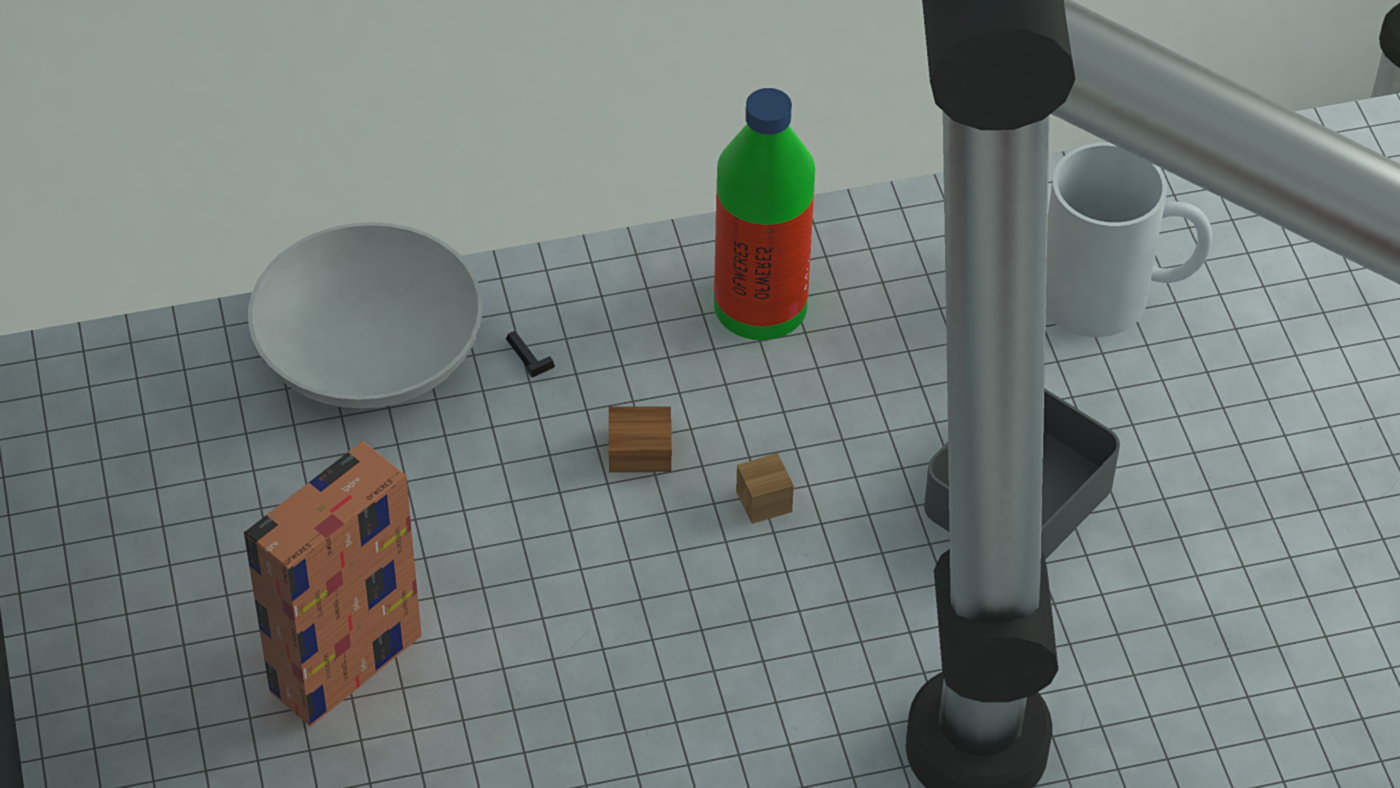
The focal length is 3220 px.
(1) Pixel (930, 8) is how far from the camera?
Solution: Approximately 1.52 meters
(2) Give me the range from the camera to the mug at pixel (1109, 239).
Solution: Approximately 2.16 meters
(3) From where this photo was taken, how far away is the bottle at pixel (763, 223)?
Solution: Approximately 2.13 meters
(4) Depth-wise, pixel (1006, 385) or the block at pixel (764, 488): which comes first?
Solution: Pixel (1006, 385)
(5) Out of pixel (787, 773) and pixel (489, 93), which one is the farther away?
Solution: Pixel (489, 93)
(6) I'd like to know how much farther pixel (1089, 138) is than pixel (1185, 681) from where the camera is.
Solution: Approximately 1.55 meters
